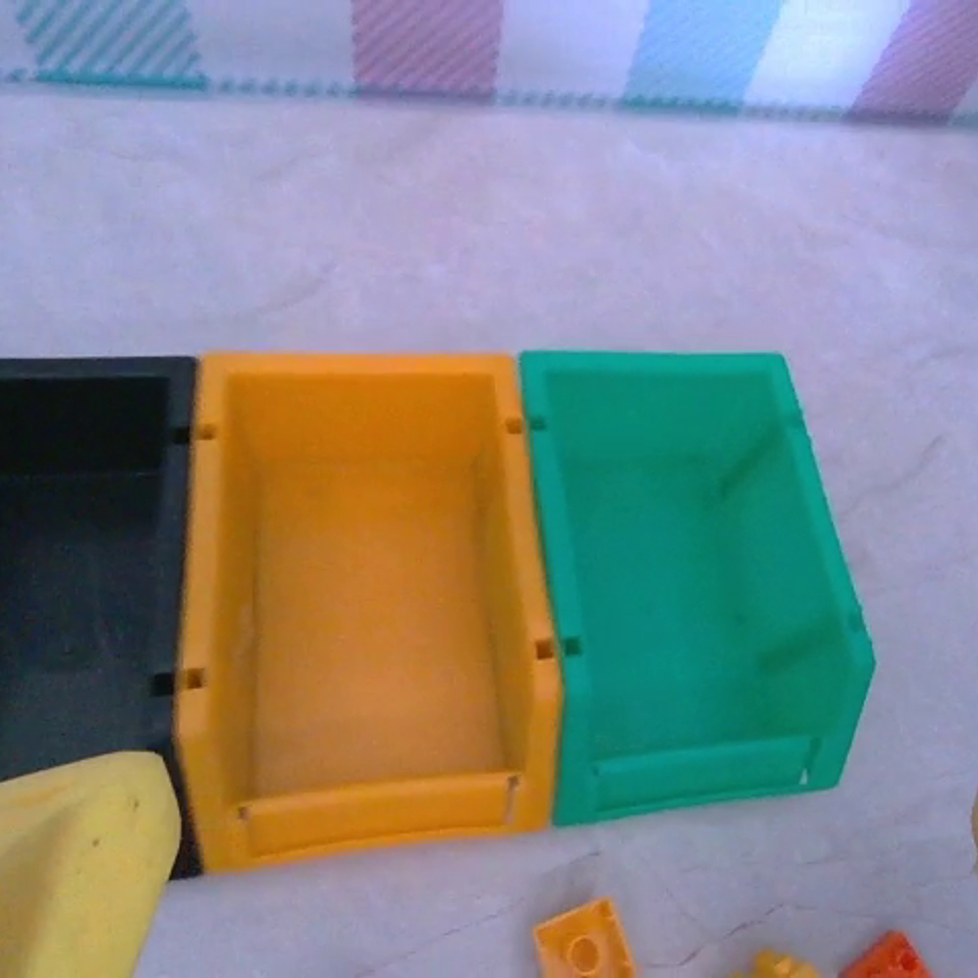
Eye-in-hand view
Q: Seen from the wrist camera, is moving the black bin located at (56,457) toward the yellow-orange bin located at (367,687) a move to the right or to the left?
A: right
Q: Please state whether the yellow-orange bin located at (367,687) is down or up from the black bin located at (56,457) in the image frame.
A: down
